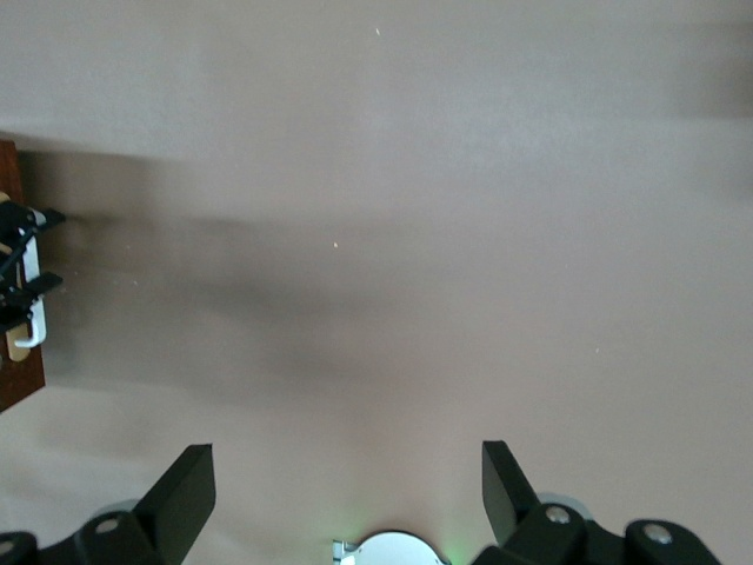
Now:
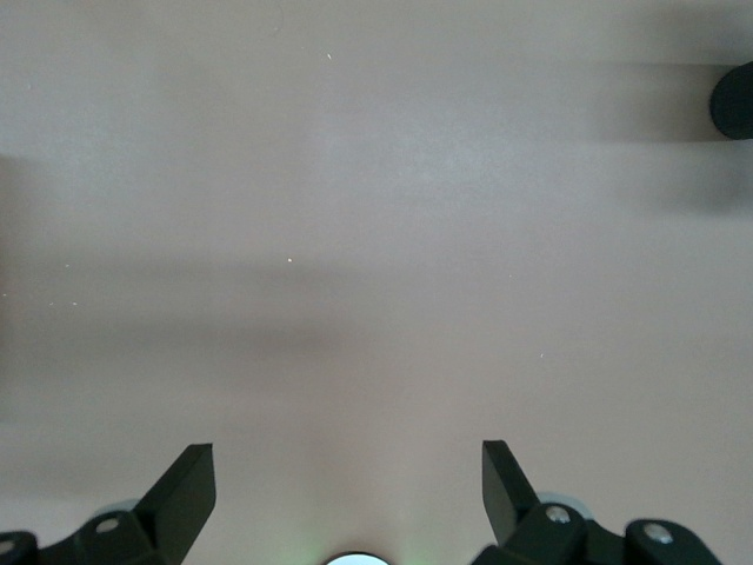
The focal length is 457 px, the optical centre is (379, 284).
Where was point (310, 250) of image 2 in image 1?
[356, 234]
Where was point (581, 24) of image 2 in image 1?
out of view
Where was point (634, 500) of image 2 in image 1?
[693, 505]
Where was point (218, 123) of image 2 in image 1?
[265, 105]
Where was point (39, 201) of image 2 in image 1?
[101, 185]
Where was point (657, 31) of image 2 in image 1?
out of view
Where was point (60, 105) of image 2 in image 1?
[118, 90]
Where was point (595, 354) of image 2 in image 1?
[657, 351]
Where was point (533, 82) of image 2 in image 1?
[602, 53]
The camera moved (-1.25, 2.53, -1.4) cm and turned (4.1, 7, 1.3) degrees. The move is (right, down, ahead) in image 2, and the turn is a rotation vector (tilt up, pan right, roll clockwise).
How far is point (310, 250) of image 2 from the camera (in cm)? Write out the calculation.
Same point in image 1: (356, 234)
Lens distortion: small
Corrected for the turn = (356, 234) rotated by (-4.1, -7, -1.3) degrees = (299, 268)
Parallax in y = 268 - 250 = 18 px
Pixels from centre = 268 - 284 = -16 px
Depth = (focal length * move down - pixels from centre * move ahead) / parallax = (457 * 2.53 - (-16) * (-1.4)) / 18 = (1156.21 - 22.4) / 18 = 1133.81 / 18 = 63.0 cm
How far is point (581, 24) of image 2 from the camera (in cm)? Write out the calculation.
Same point in image 1: out of view, so can't triangulate
Estimated depth ~ 58.6 cm
